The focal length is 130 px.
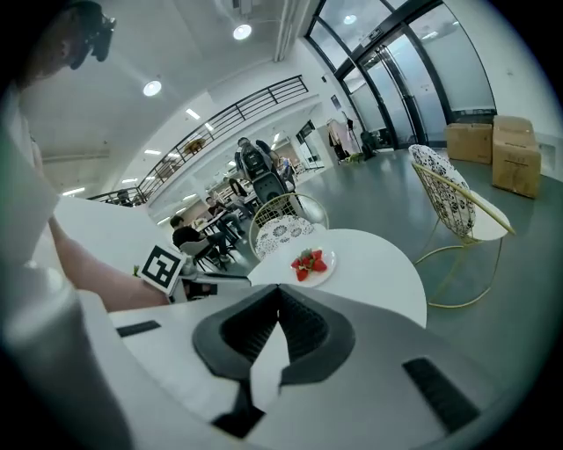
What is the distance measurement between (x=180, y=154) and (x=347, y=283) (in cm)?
588.2

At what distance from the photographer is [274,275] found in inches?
15.82

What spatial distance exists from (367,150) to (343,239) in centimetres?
402.4

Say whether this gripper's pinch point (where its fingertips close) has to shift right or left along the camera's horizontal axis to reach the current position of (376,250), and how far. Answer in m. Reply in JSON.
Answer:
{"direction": "right", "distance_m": 0.241}

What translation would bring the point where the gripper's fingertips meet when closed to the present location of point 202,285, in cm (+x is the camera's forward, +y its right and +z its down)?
(8.6, -12.4, 5.4)

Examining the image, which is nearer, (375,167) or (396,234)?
(396,234)

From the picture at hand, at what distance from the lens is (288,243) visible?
20.20 inches

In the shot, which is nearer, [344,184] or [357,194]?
[357,194]

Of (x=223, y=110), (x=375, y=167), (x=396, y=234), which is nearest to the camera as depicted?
(x=396, y=234)

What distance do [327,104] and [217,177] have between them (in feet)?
14.63

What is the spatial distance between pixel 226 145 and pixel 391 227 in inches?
186.34

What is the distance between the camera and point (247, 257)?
225.0 cm

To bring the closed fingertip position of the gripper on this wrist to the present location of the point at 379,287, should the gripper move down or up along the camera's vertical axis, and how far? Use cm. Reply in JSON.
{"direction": "down", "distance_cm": 7.6}

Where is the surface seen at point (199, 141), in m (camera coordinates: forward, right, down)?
(3.960, -2.976, -2.942)

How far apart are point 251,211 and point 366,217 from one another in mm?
1717

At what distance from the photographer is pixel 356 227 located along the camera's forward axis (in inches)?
61.90

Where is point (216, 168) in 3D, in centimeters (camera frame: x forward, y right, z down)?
(429.2, -228.6, -190.7)

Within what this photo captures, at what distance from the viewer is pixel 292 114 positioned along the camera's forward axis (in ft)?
12.21

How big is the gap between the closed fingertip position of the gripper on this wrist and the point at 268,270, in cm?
35.4

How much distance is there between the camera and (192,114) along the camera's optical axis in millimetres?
3527

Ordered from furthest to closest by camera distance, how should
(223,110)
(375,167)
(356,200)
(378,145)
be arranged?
(223,110) > (378,145) > (375,167) > (356,200)

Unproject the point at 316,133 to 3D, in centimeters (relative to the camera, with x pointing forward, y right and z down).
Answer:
(418.9, 126.5, -319.0)

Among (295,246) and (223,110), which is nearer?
(295,246)

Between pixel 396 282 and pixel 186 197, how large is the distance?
576.4 cm

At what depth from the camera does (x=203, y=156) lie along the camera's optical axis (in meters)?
3.83

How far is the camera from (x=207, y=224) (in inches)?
96.81

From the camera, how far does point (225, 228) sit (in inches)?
118.60
